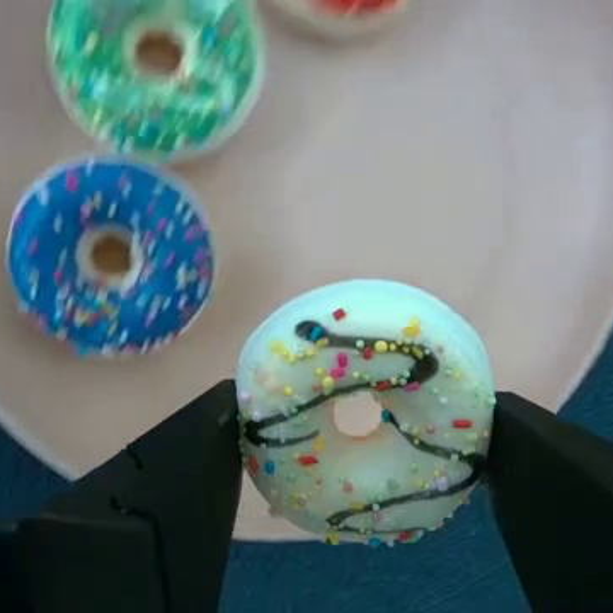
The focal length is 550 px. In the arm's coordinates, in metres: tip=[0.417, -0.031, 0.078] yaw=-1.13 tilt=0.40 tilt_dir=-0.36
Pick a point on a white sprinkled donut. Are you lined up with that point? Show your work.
White sprinkled donut: at (363, 338)
Going straight down, the gripper lands at: (367, 408)
Gap right in the image ≈ -0.009 m
Gap up in the image ≈ 0.018 m
Image right, in the arm's axes = (cos(yaw), sin(yaw)) = (cos(-1.13), sin(-1.13)) = (0.427, -0.904)
Image up, in the arm's axes = (-sin(yaw), cos(yaw)) = (0.904, 0.427)
Move = gap right × image right + gap up × image up = -0.009 × (0.427, -0.904) + 0.018 × (0.904, 0.427) = (0.012, 0.016) m
New position = tip + move = (0.417, -0.031) + (0.012, 0.016) = (0.429, -0.015) m
Length of the move = √(0.012² + 0.016²) = 0.02000 m
Lined up (within 0.02 m)? 0.02000 ≥ 0.02, so no
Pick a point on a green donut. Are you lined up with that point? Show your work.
Green donut: at (162, 111)
Going straight down, the gripper lands at: (367, 408)
Gap right in the image ≈ -0.037 m
Gap up in the image ≈ 0.064 m
Image right, in the arm's axes = (cos(yaw), sin(yaw)) = (cos(-1.13), sin(-1.13)) = (0.427, -0.904)
Image up, in the arm's axes = (-sin(yaw), cos(yaw)) = (0.904, 0.427)
Move = gap right × image right + gap up × image up = -0.037 × (0.427, -0.904) + 0.064 × (0.904, 0.427) = (0.042, 0.061) m
New position = tip + move = (0.417, -0.031) + (0.042, 0.061) = (0.459, 0.030) m
Length of the move = √(0.042² + 0.061²) = 0.074 m
Lined up (within 0.02 m)? 0.074 ≥ 0.02, so no
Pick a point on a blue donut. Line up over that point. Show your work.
Blue donut: at (116, 300)
Going straight down, the gripper lands at: (367, 408)
Gap right in the image ≈ -0.049 m
Gap up in the image ≈ 0.021 m
Image right, in the arm's axes = (cos(yaw), sin(yaw)) = (cos(-1.13), sin(-1.13)) = (0.427, -0.904)
Image up, in the arm's axes = (-sin(yaw), cos(yaw)) = (0.904, 0.427)
Move = gap right × image right + gap up × image up = -0.049 × (0.427, -0.904) + 0.021 × (0.904, 0.427) = (-0.002, 0.053) m
New position = tip + move = (0.417, -0.031) + (-0.002, 0.053) = (0.415, 0.022) m
Length of the move = √((-0.002)² + 0.053²) = 0.053 m
Lined up already (within 0.02 m)? 0.053 ≥ 0.02, so no
